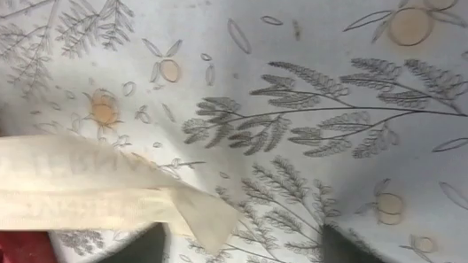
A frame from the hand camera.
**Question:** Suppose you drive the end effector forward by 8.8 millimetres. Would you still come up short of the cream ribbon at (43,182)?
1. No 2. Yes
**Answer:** 2

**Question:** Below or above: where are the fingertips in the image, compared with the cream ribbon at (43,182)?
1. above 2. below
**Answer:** 2

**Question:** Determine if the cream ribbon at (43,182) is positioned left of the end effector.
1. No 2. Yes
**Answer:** 2

